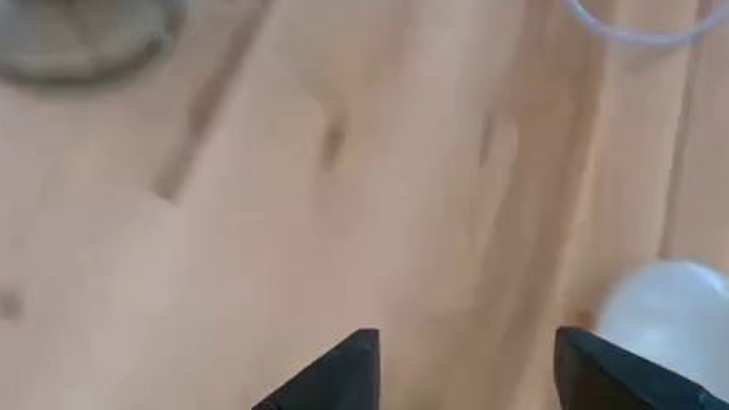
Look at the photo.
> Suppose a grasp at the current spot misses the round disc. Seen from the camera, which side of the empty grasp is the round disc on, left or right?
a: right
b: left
b
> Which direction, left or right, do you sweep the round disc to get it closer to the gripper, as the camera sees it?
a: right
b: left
a
